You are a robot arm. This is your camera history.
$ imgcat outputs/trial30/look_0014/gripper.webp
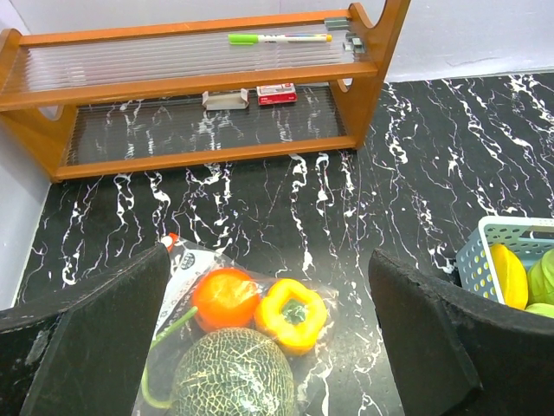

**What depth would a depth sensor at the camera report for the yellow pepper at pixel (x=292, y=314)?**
approximately 347 millimeters

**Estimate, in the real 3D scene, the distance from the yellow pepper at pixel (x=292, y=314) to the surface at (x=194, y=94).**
approximately 458 millimeters

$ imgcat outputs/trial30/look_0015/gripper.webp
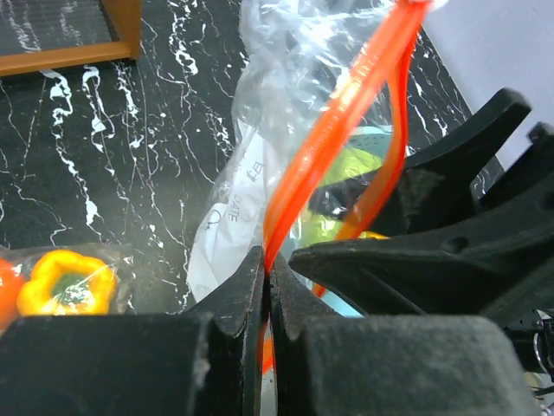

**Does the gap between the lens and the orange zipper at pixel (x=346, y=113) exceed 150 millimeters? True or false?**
false

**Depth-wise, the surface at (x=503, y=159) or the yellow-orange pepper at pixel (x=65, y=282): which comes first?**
the yellow-orange pepper at pixel (x=65, y=282)

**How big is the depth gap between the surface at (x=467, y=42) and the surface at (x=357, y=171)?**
approximately 514 millimeters

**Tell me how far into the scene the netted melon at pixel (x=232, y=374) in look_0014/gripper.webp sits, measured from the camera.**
approximately 282 millimeters

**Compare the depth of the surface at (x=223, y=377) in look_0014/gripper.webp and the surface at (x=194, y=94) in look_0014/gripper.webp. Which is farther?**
the surface at (x=194, y=94) in look_0014/gripper.webp

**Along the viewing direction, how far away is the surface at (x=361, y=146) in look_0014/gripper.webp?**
approximately 543 millimeters

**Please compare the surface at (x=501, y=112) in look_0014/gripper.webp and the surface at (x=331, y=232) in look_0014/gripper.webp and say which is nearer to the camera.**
the surface at (x=331, y=232) in look_0014/gripper.webp

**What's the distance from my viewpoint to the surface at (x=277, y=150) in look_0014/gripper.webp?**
approximately 535 millimeters

